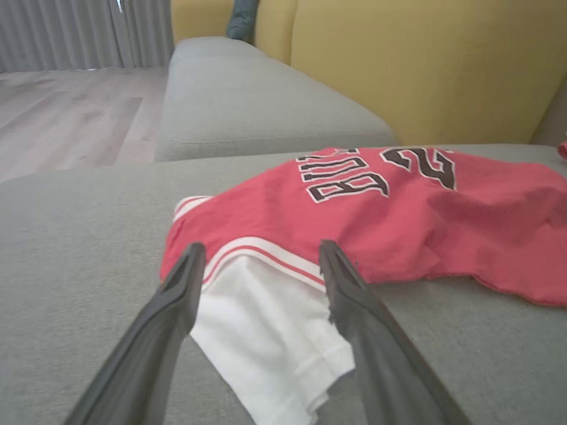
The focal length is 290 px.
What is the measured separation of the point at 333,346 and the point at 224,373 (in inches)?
2.69

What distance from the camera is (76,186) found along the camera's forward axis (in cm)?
34.0

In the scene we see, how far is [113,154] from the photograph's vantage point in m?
1.29

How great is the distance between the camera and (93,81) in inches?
100.34

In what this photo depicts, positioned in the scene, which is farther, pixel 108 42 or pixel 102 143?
pixel 108 42

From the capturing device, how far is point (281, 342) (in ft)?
0.55

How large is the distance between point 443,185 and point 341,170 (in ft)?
0.30

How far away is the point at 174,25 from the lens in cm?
244.4

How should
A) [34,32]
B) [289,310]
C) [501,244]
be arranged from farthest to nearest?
[34,32], [501,244], [289,310]

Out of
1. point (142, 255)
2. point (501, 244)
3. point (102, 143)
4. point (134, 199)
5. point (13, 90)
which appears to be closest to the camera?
point (142, 255)

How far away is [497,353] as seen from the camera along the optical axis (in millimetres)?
194

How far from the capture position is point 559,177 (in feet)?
1.06

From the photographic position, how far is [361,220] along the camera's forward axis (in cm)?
22.7

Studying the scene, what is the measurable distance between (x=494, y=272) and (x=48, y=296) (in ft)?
1.12

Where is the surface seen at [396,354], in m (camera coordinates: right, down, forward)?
(0.025, 0.031, 0.064)

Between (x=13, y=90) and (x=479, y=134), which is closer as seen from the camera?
(x=479, y=134)

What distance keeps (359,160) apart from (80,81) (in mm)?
3197

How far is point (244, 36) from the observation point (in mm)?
2192

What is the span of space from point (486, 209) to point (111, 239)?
13.04 inches

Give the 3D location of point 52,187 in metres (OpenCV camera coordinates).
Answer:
(-0.291, -0.032, 0.338)

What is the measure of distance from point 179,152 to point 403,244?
49.8 centimetres

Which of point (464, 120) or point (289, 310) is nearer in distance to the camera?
point (289, 310)

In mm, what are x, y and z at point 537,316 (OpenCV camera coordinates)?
(190, 78, 219)
